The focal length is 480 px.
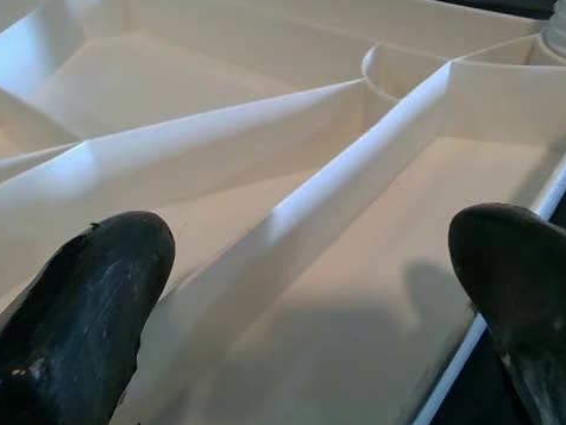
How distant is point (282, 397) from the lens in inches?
4.60

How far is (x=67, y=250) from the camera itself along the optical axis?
74 millimetres

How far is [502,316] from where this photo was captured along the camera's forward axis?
0.283 feet

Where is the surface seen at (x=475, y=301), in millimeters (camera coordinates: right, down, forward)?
(38, 18, 97)

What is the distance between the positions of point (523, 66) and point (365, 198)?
0.237ft

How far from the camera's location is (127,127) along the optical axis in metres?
0.20

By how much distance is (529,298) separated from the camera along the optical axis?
78 millimetres

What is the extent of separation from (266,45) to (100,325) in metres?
0.19

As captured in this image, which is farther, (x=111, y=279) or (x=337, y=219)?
(x=337, y=219)

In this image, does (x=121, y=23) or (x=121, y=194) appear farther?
(x=121, y=23)

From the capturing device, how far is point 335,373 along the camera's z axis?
119mm

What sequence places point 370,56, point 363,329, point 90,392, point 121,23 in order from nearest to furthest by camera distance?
point 90,392 → point 363,329 → point 370,56 → point 121,23

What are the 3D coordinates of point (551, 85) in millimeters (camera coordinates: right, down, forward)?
(90, -43, 161)

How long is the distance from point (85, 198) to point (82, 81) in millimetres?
115

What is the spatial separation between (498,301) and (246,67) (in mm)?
181

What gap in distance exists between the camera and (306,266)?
141mm

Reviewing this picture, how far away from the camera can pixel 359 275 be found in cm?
13.8

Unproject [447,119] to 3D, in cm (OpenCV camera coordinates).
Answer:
(6.2, -3.5, 18.1)

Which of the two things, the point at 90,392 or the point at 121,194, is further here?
the point at 121,194

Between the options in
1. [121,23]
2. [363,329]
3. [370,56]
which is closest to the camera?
[363,329]

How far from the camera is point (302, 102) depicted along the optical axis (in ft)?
0.53

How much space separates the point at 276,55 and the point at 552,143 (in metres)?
0.12

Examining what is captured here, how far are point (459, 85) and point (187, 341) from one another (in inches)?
5.09
